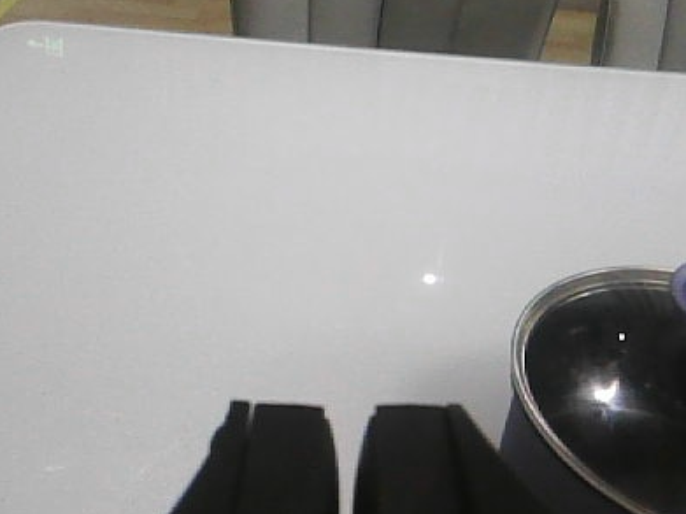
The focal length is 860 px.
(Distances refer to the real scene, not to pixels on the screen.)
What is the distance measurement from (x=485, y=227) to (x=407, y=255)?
71mm

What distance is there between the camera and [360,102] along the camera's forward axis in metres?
0.77

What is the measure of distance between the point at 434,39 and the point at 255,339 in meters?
0.89

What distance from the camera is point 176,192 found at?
0.62 meters

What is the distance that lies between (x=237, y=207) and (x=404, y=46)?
767 mm

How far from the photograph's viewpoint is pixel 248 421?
0.11 meters

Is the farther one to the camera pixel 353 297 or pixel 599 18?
pixel 599 18

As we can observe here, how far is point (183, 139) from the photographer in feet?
2.26

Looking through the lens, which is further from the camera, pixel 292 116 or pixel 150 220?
pixel 292 116

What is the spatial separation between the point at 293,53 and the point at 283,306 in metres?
0.39

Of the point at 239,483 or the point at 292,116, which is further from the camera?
the point at 292,116

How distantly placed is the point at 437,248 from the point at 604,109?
0.30 metres

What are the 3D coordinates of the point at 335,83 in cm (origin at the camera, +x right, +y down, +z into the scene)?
(-0.6, -16.1, 79.7)

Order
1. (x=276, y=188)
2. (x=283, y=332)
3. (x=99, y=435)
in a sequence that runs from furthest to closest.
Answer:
(x=276, y=188) > (x=283, y=332) > (x=99, y=435)

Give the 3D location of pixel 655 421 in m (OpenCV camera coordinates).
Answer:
(0.125, 0.066, 0.344)

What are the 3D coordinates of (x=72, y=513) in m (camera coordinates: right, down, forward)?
(-0.123, 0.117, 0.396)

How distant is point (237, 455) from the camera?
0.336 feet

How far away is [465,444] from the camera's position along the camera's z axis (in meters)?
0.10

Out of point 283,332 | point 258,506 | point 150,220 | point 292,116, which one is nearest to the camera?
point 258,506

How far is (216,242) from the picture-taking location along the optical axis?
0.58 meters

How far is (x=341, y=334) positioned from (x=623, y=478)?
0.21 meters

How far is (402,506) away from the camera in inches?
3.72

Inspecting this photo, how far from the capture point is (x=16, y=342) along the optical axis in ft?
1.59
